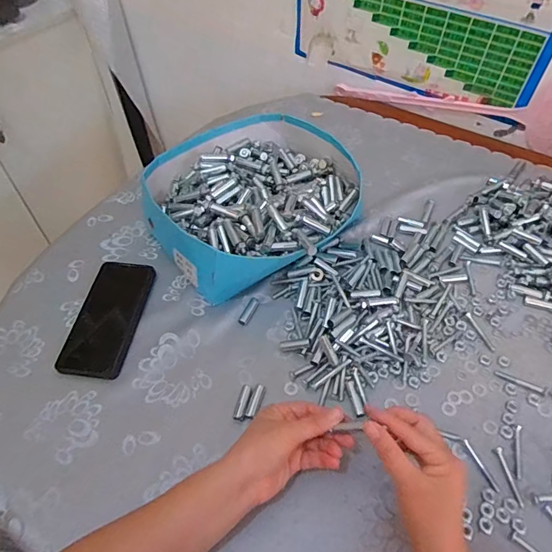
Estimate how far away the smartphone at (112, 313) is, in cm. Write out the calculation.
Opposite edges: (129, 263), (84, 376)
Actual span across the view ≈ 15.6 cm
Span in pixels = √((129 - 84)² + (376 - 263)²) = 122 px
Focal length ≈ 440 px
Depth = focal length · actual span / span in pixels = 440 · 15.6 / 122 = 56.3 cm
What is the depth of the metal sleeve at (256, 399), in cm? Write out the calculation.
Opposite edges: (261, 384), (249, 419)
Actual span across the view ≈ 4.2 cm
Span in pixels = √((261 - 249)² + (419 - 384)²) = 37 px
Depth = focal length · actual span / span in pixels = 440 · 4.2 / 37 = 49.9 cm
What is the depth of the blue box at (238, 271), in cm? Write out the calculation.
Opposite edges: (161, 246), (340, 142)
Actual span across the view ≈ 30.3 cm
Span in pixels = √((340 - 161)² + (246 - 142)²) = 207 px
Depth = focal length · actual span / span in pixels = 440 · 30.3 / 207 = 64.4 cm
